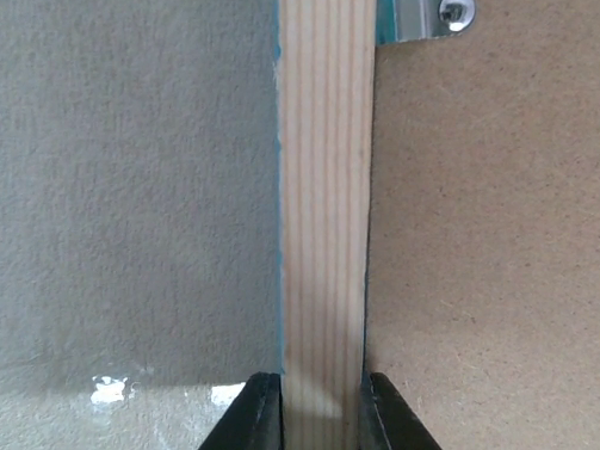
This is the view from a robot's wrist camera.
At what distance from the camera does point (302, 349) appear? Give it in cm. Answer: 8.3 centimeters.
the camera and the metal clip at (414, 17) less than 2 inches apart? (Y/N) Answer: N.
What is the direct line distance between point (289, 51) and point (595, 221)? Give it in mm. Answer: 73 millimeters.
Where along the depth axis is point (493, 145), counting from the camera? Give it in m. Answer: 0.090 meters.
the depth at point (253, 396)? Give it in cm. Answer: 7.9 centimeters.
